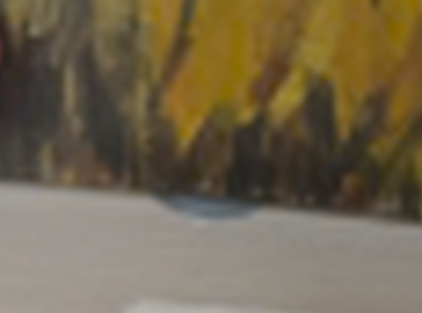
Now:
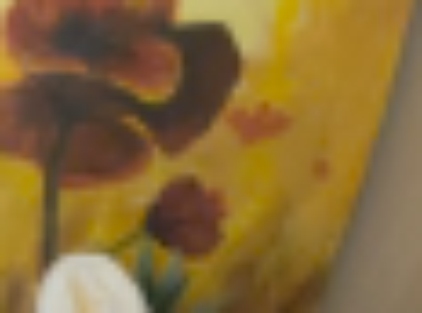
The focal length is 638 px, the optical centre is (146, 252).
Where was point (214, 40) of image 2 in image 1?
out of view
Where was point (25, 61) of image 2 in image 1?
out of view
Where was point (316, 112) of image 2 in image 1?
out of view
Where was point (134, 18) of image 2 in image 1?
out of view
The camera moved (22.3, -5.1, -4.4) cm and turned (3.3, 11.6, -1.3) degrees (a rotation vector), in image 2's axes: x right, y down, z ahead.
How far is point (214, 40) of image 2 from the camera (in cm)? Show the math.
Match in image 1: out of view, so can't triangulate
Depth ≈ 29.4 cm
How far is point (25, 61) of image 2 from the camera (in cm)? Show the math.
Match in image 1: out of view, so can't triangulate
Depth ≈ 29.2 cm
